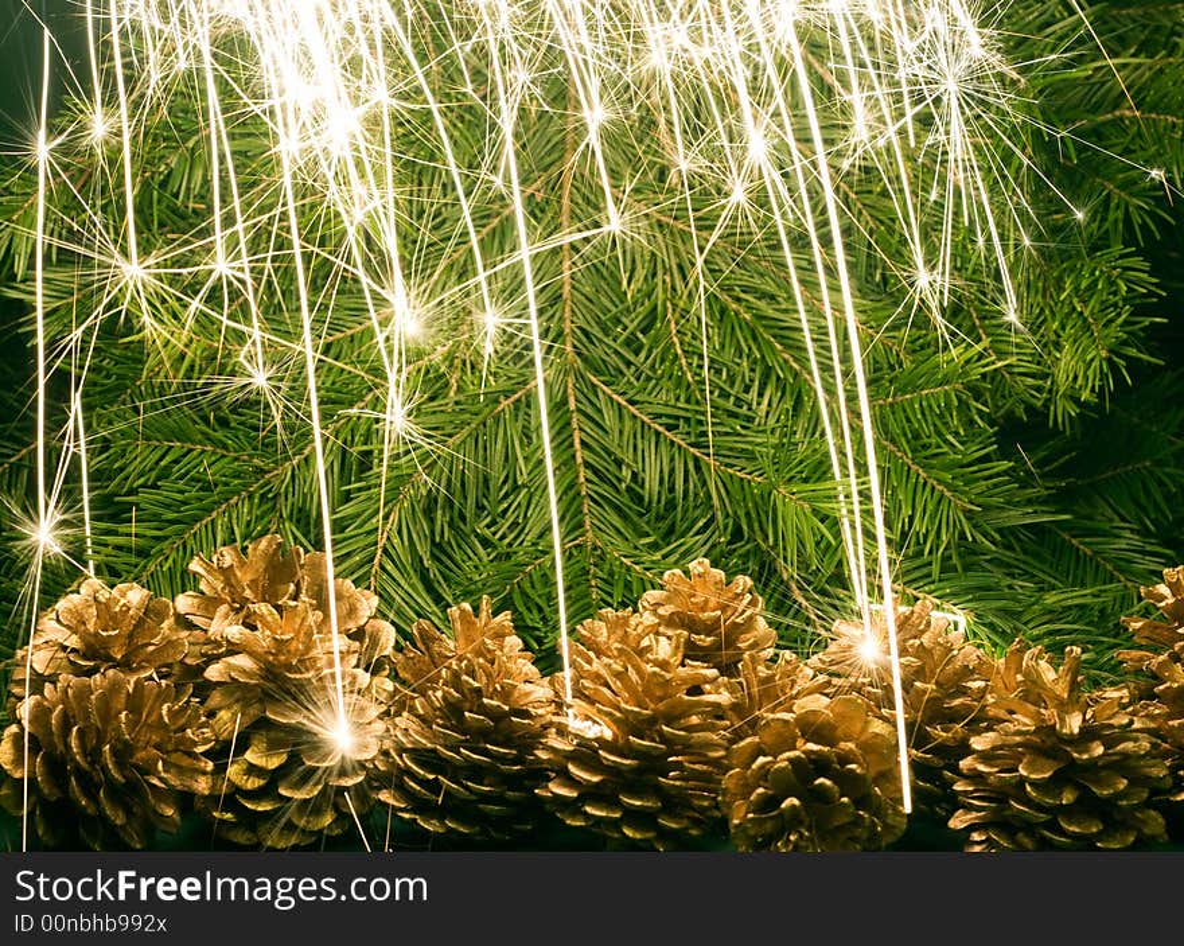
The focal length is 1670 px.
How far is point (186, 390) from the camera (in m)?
0.489
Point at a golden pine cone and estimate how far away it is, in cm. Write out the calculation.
Location: (638, 738)
Endpoints: (630, 611), (643, 845)
Span in pixels = √((643 - 630)² + (845 - 611)²) = 234 px
Real span ≈ 5.7 cm
Depth = focal length · real span / span in pixels = 1670 · 5.7 / 234 = 40.7 cm
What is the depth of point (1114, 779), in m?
0.402
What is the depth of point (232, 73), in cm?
50.6
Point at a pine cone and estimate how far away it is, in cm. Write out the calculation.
Location: (293, 725)
Endpoints: (280, 847), (304, 602)
Span in pixels = √((304 - 280)² + (847 - 602)²) = 246 px
Real span ≈ 6.1 cm
Depth = focal length · real span / span in pixels = 1670 · 6.1 / 246 = 41.4 cm
